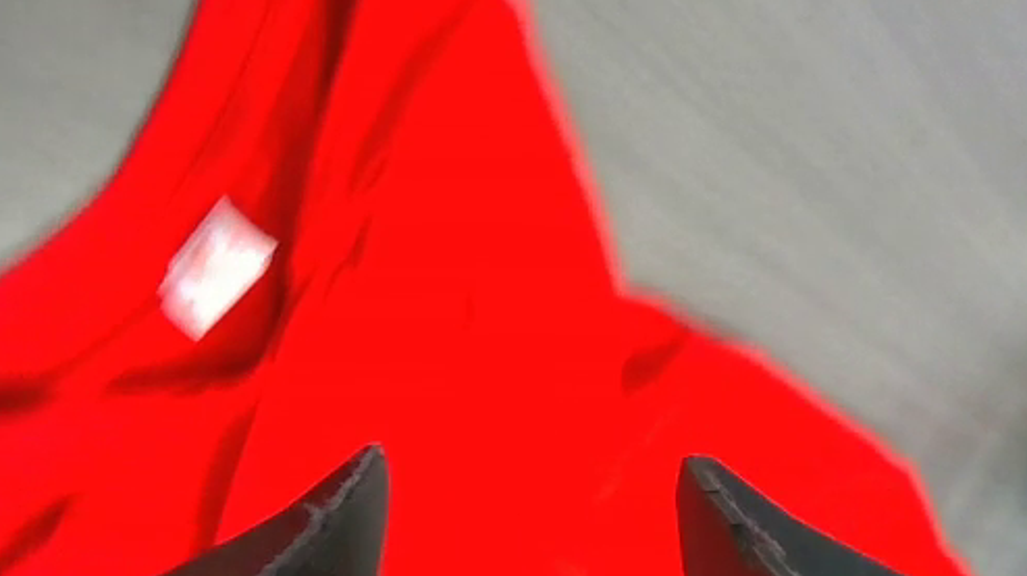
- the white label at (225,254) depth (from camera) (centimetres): 23.0
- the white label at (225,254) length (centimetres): 3.5
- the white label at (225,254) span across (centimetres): 2.0
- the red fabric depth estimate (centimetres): 27.9
